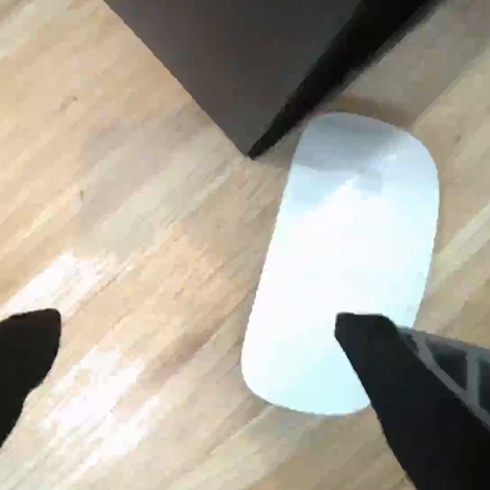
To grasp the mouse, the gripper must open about six centimetres.
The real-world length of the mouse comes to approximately eleven centimetres.
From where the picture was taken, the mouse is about fifteen centimetres away.
